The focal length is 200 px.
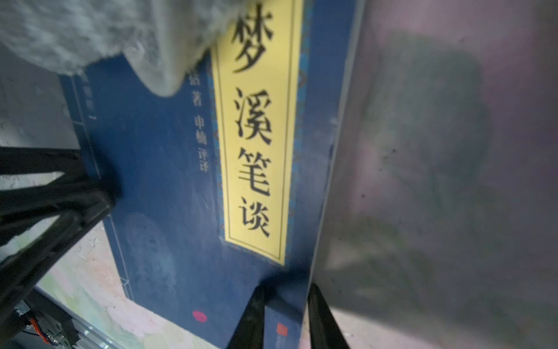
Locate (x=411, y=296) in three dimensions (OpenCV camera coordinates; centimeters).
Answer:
(5.3, 4.4, 7.7)

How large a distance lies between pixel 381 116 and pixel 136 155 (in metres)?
0.10

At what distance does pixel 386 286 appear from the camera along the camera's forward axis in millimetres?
80

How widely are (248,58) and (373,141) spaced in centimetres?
4.6

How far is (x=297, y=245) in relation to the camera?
3.03 inches

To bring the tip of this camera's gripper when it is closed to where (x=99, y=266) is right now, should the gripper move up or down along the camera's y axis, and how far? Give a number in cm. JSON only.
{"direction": "down", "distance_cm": 2.1}

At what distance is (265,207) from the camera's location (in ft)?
0.25

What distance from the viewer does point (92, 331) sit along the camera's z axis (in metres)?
0.24

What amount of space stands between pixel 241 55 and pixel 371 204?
6.3cm

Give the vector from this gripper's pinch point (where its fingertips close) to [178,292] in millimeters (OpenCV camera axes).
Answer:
(-62, 15, 25)

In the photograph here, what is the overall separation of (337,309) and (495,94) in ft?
0.30

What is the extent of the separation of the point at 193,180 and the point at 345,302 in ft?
0.28

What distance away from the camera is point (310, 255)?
77 millimetres

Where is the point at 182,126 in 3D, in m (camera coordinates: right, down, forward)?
(-0.037, -0.018, 0.074)

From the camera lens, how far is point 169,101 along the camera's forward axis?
0.07m

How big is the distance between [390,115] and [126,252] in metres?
0.16

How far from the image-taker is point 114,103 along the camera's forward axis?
0.266 ft

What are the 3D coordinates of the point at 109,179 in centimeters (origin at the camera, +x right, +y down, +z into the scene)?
(-8.6, 0.1, 9.9)

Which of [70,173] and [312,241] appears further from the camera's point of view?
[70,173]

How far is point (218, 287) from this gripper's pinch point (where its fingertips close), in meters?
0.03

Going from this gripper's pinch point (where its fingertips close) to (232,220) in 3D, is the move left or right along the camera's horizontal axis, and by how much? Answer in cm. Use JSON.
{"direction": "left", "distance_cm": 2.0}

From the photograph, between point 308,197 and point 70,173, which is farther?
point 70,173

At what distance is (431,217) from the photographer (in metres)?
0.07

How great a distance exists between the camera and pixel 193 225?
0.09 meters

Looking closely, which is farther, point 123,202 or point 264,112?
point 123,202
